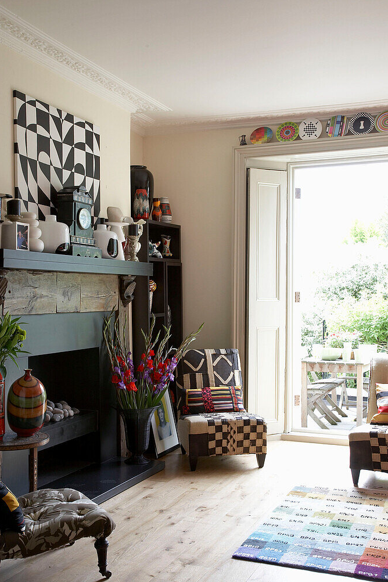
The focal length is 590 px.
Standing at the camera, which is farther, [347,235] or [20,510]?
[347,235]

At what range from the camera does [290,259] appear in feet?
17.1

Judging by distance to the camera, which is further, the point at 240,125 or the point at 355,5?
the point at 240,125

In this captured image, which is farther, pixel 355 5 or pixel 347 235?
pixel 347 235

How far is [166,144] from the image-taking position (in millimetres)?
5404

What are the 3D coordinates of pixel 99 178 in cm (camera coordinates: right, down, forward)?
(-68, -82, 423)

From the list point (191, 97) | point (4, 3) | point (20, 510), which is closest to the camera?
point (20, 510)

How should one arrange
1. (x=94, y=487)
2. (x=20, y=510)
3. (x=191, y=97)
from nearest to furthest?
(x=20, y=510) < (x=94, y=487) < (x=191, y=97)

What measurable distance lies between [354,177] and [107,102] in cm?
270

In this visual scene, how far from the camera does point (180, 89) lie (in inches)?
172

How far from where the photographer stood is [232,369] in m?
4.71

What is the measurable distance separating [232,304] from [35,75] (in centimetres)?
250

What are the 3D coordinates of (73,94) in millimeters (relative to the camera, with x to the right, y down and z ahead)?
(-820, -1333, 3999)

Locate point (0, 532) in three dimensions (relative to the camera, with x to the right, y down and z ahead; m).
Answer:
(-0.76, 0.96, 2.29)

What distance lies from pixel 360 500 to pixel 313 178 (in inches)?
127

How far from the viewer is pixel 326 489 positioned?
12.3 feet

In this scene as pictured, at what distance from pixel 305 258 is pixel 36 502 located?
4.24 m

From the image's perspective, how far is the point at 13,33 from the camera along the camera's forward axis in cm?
332

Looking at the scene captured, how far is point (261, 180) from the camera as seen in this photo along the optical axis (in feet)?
16.7

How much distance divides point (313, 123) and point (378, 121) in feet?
1.72

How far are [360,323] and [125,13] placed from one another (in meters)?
4.36

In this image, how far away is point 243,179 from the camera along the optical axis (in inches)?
202

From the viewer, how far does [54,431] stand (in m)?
3.56
